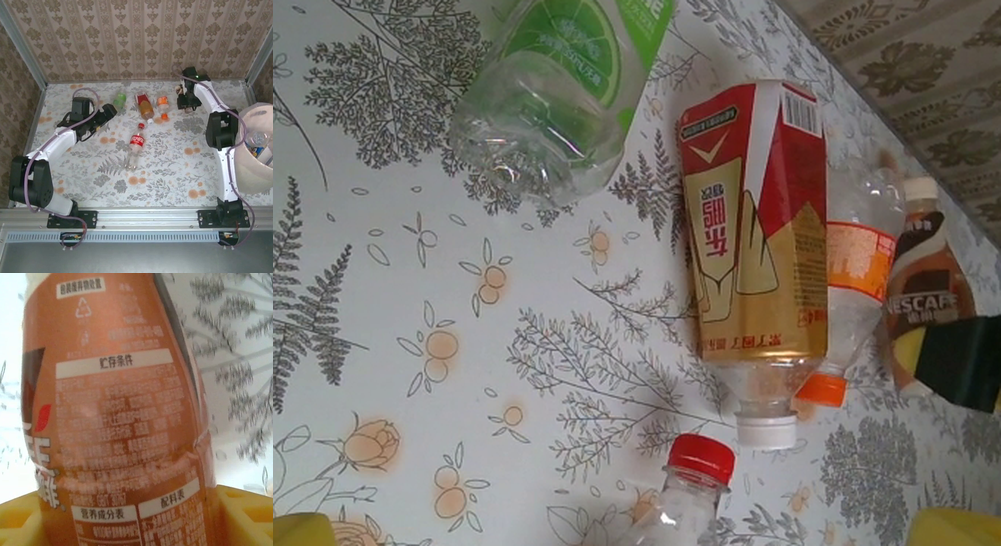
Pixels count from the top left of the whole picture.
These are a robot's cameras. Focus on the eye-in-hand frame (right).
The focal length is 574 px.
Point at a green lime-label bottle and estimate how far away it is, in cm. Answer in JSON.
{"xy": [568, 77], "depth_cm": 20.2}
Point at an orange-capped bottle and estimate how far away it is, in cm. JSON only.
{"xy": [854, 290], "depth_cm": 34.6}
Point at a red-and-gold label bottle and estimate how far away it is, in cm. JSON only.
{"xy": [754, 255], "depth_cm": 27.4}
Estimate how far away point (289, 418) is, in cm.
18.8
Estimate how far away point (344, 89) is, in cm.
20.6
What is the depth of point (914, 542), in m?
0.09
